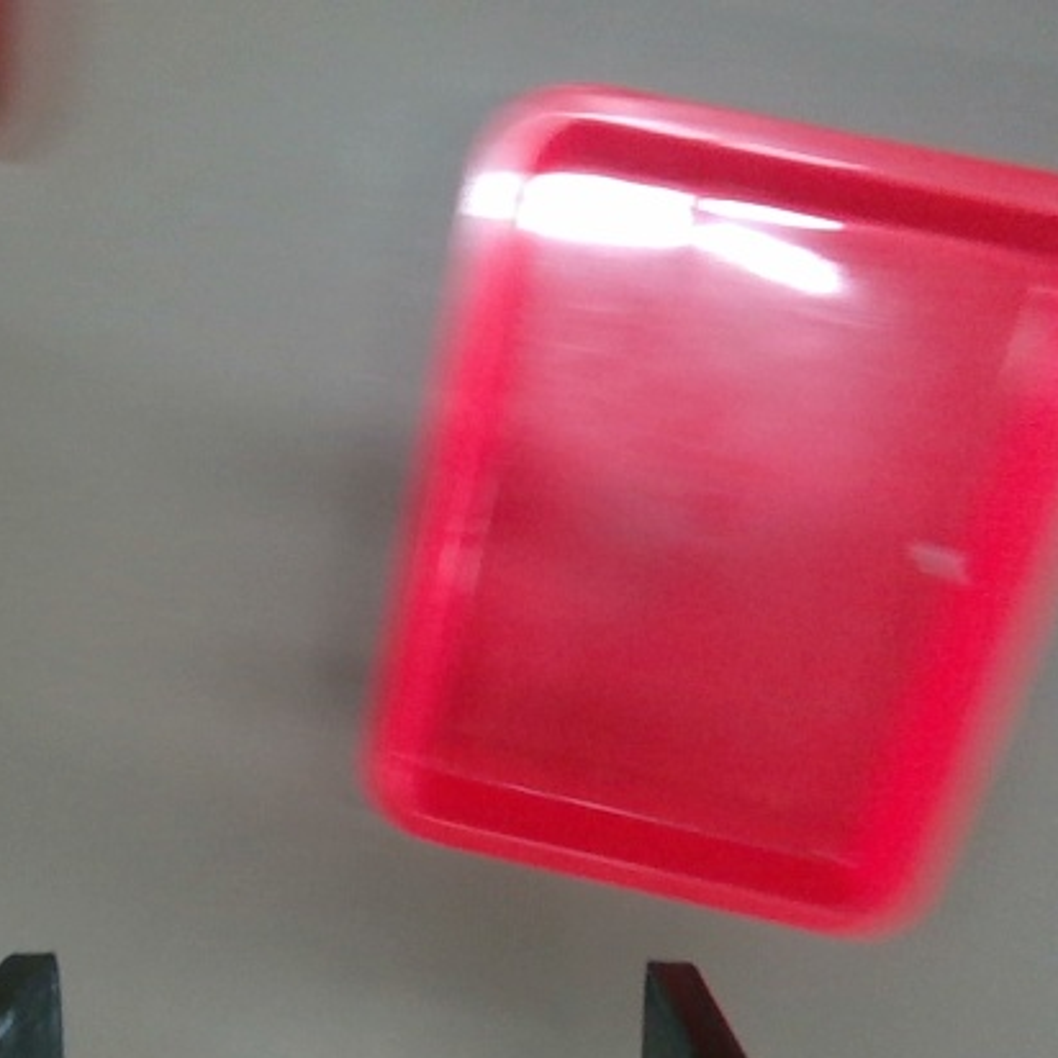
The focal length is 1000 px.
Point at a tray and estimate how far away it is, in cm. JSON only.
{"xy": [766, 502], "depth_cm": 44.4}
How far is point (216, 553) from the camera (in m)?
0.485
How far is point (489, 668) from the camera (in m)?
0.482
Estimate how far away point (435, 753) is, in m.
0.497
